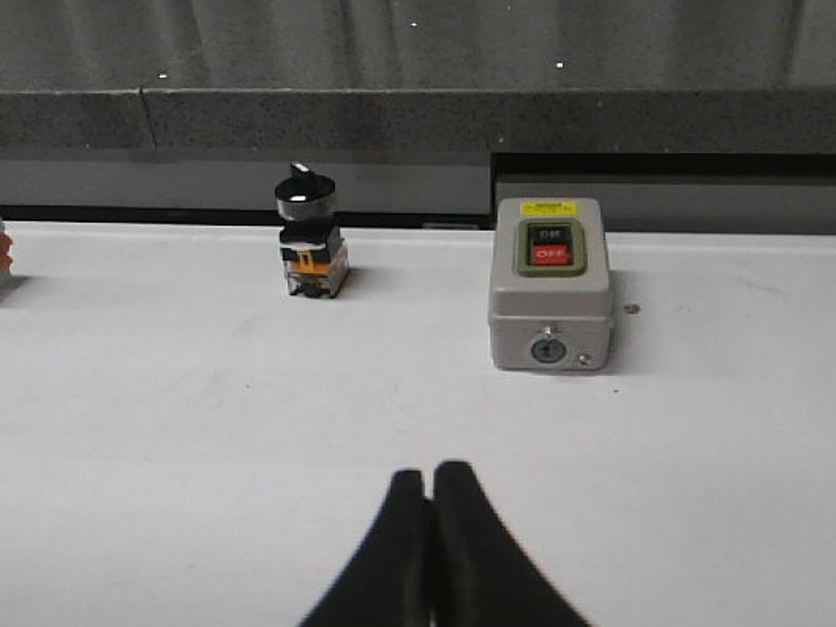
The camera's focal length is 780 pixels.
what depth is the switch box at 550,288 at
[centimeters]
36.2
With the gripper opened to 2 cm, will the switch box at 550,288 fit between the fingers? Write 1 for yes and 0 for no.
0
